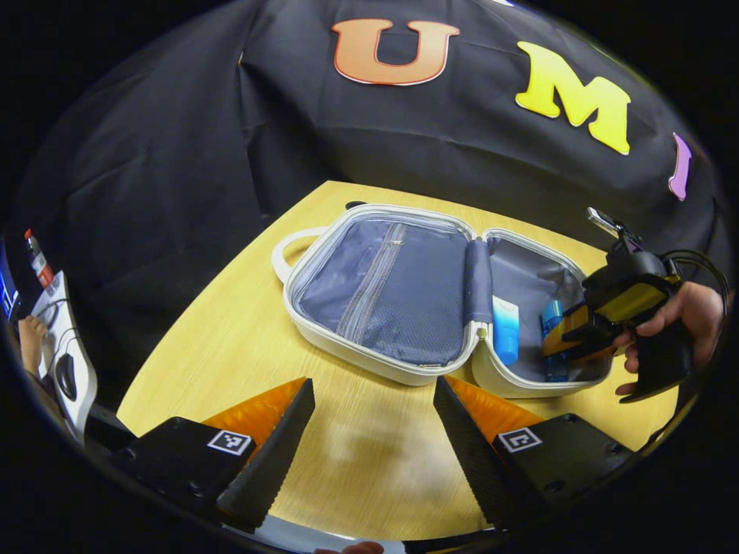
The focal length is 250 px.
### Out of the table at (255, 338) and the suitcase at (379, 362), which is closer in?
The suitcase.

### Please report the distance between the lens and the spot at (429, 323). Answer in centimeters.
23.7 cm.

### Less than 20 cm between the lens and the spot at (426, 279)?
No.

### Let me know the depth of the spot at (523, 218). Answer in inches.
21.5 in.

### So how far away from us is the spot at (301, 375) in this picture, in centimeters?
23.1 cm.

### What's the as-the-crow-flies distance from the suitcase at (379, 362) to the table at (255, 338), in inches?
6.1 in.

